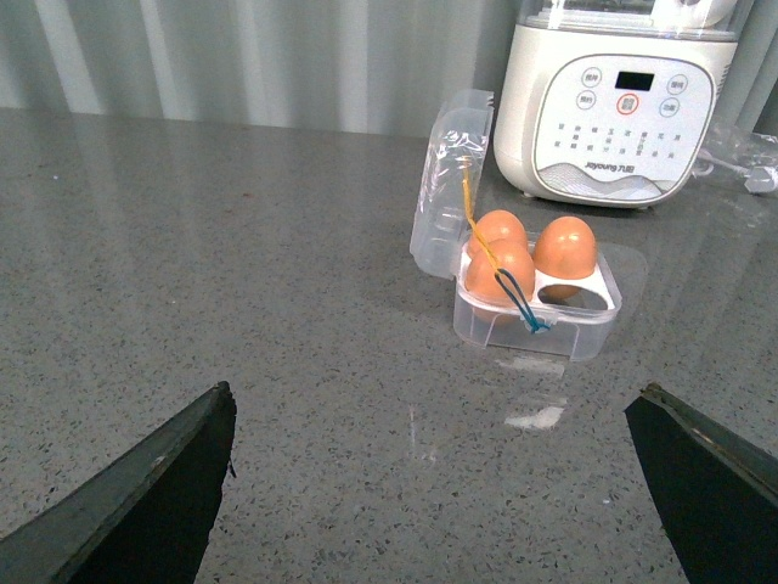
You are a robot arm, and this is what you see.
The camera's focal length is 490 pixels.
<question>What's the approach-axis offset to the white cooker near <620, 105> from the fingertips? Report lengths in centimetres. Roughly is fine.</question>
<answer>39cm</answer>
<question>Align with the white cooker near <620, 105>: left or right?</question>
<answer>right</answer>
